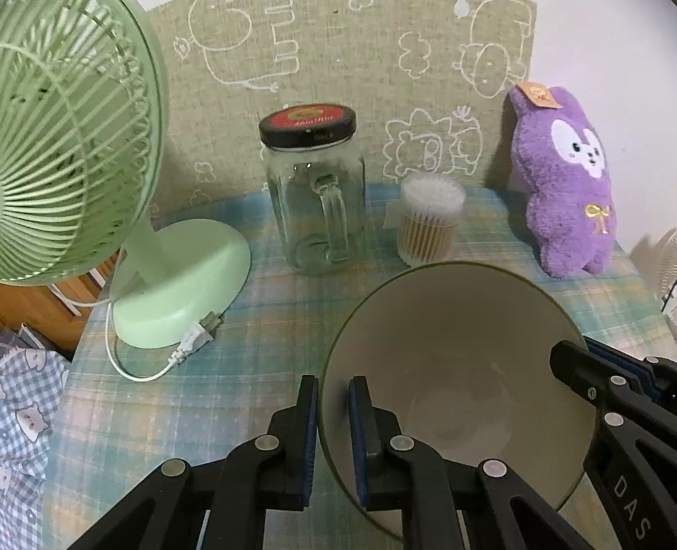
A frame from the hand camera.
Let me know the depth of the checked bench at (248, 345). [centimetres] 23.4 centimetres.
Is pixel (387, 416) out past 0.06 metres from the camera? Yes.
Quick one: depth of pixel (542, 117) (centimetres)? 23.0 centimetres.
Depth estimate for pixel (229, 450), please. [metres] 0.175 metres.
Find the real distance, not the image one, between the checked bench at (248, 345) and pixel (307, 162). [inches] 5.8 inches.
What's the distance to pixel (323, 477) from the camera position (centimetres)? 16.2 centimetres.
